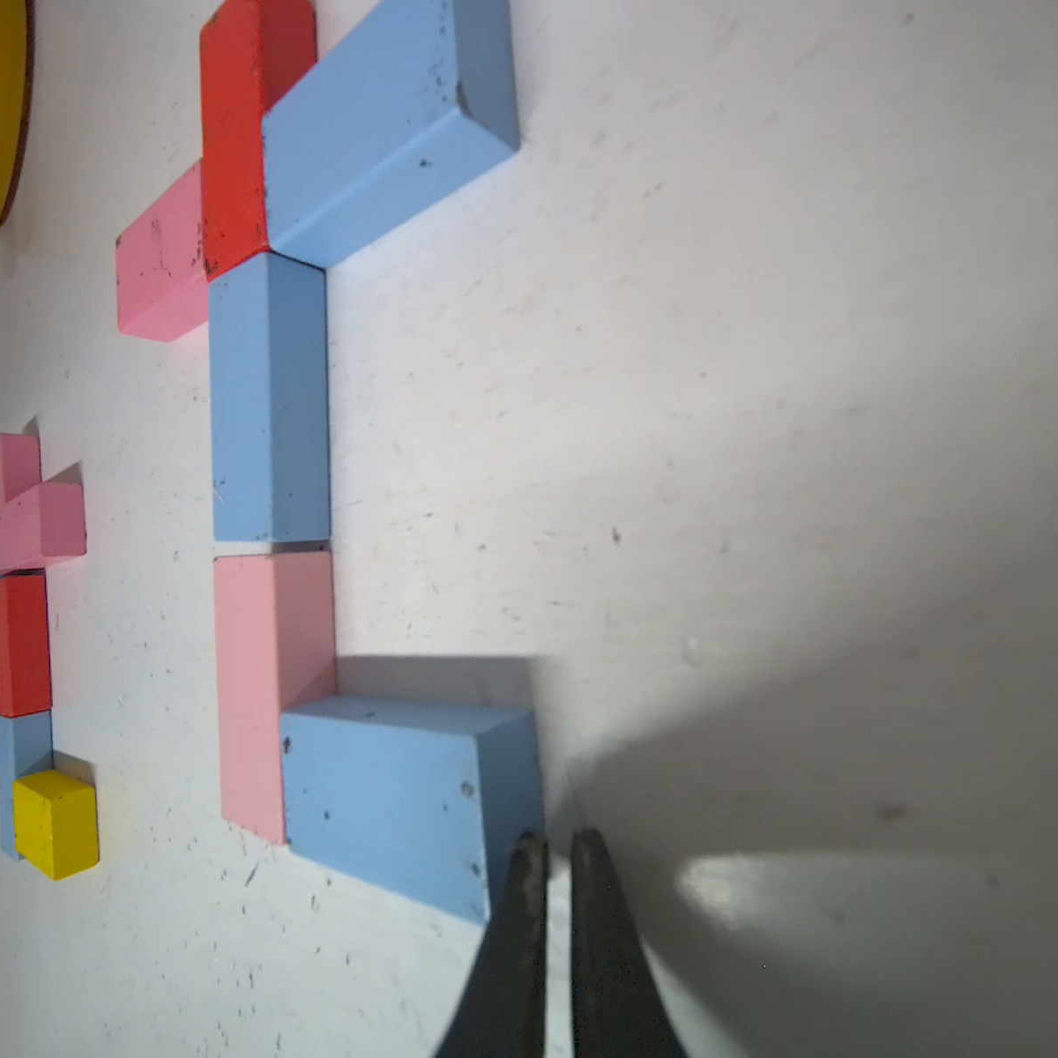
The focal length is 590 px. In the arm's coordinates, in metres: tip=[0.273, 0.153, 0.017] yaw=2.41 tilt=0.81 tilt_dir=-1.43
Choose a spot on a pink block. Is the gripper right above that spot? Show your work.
Pink block: at (275, 633)
Where the gripper would land: (559, 861)
Gap right in the picture: about -0.070 m
Gap up in the picture: about 0.029 m
Picture right, in the arm's axes = (cos(yaw), sin(yaw)) = (cos(2.41), sin(2.41)) = (-0.744, 0.668)
Picture up, in the arm's axes = (-sin(yaw), cos(yaw)) = (-0.668, -0.744)
Move = gap right * picture right + gap up * picture up = -0.070 * (-0.744, 0.668) + 0.029 * (-0.668, -0.744) = (0.033, -0.068) m
New position = tip + move = (0.273, 0.153) + (0.033, -0.068) = (0.306, 0.085) m
Distance to move = sqrt(0.033^2 + (-0.068)^2) = 0.076 m
Lined up (within 0.02 m)? 0.076 >= 0.02, so no
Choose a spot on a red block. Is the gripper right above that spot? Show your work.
Red block: at (257, 34)
Where the gripper would land: (559, 861)
Gap right in the picture: about -0.075 m
Gap up in the picture: about 0.153 m
Picture right, in the arm's axes = (cos(yaw), sin(yaw)) = (cos(2.41), sin(2.41)) = (-0.744, 0.668)
Picture up, in the arm's axes = (-sin(yaw), cos(yaw)) = (-0.668, -0.744)
Move = gap right * picture right + gap up * picture up = -0.075 * (-0.744, 0.668) + 0.153 * (-0.668, -0.744) = (-0.046, -0.164) m
New position = tip + move = (0.273, 0.153) + (-0.046, -0.164) = (0.227, -0.011) m
Distance to move = sqrt((-0.046)^2 + (-0.164)^2) = 0.170 m
Lined up (within 0.02 m)? 0.170 >= 0.02, so no
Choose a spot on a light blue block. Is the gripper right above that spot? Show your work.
Light blue block: at (270, 295)
Where the gripper would land: (559, 861)
Gap right in the picture: about -0.070 m
Gap up in the picture: about 0.098 m
Picture right, in the arm's axes = (cos(yaw), sin(yaw)) = (cos(2.41), sin(2.41)) = (-0.744, 0.668)
Picture up, in the arm's axes = (-sin(yaw), cos(yaw)) = (-0.668, -0.744)
Move = gap right * picture right + gap up * picture up = -0.070 * (-0.744, 0.668) + 0.098 * (-0.668, -0.744) = (-0.013, -0.120) m
New position = tip + move = (0.273, 0.153) + (-0.013, -0.120) = (0.260, 0.033) m
Distance to move = sqrt((-0.013)^2 + (-0.120)^2) = 0.121 m
Lined up (within 0.02 m)? 0.121 >= 0.02, so no
